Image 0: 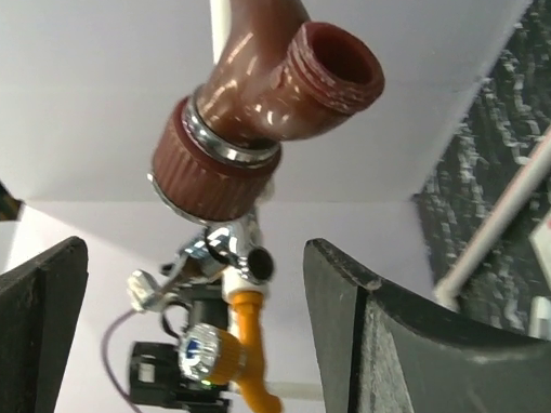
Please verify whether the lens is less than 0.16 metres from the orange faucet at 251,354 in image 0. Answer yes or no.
no
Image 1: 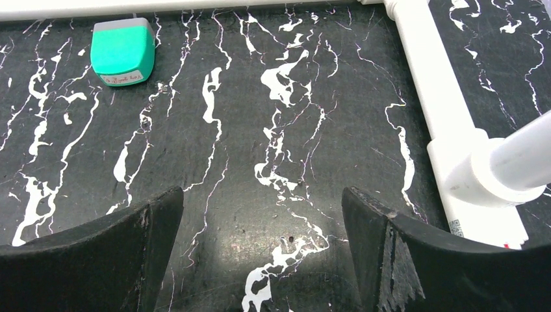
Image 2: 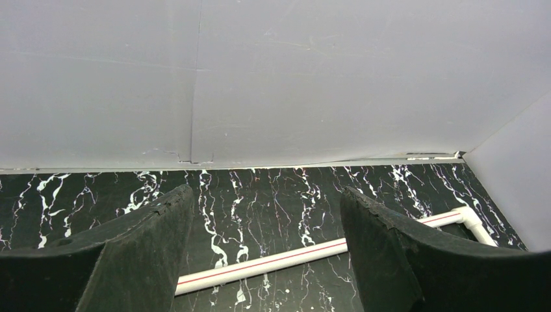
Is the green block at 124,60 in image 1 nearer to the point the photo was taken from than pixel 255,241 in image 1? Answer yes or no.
no
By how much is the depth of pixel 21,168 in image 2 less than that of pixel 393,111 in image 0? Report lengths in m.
0.366 metres
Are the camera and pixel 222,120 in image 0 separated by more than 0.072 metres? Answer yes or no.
yes
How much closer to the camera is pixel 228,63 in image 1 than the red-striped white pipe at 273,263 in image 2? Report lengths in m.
0.242 metres
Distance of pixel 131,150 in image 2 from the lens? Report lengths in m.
0.520 metres
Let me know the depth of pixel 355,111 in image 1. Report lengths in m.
0.208 metres
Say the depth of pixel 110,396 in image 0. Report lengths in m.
0.898 metres
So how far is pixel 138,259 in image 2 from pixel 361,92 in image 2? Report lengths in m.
0.512 metres
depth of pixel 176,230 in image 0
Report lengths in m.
1.094 metres
